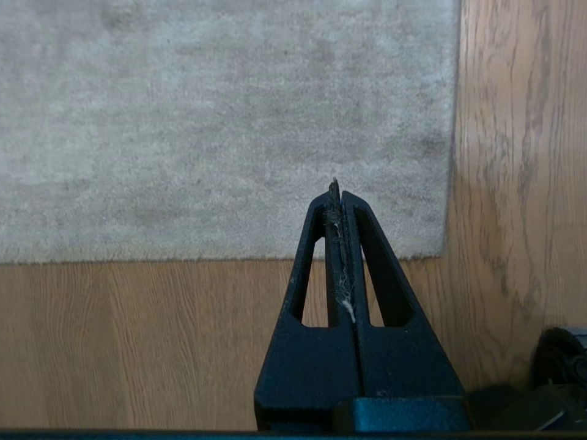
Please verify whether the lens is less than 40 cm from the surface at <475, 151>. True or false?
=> False.
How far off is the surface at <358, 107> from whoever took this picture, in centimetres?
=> 51.7 cm.
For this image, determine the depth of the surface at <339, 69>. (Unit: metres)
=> 0.512 m.
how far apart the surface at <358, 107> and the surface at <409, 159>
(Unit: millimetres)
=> 96 mm.
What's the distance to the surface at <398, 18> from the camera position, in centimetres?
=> 49.6 cm.
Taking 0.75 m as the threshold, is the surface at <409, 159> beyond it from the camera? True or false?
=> False.
